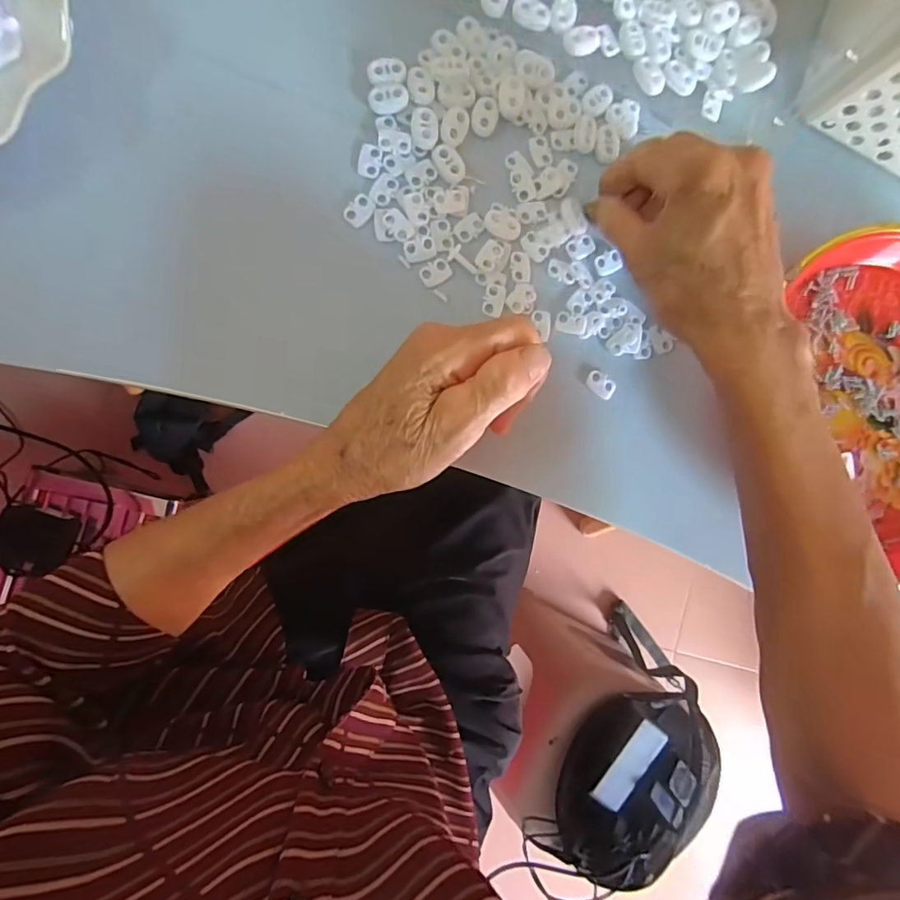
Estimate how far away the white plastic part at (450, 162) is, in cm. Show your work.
Edge pixels: (439, 144), (459, 183)
Physical size ≈ 2.5 cm
Size in the image = √((459 - 439)² + (183 - 144)²) = 44 px
Focal length ≈ 510 px
Distance = focal length × physical size / size in the image = 510 × 2.5 / 44 = 29.0 cm
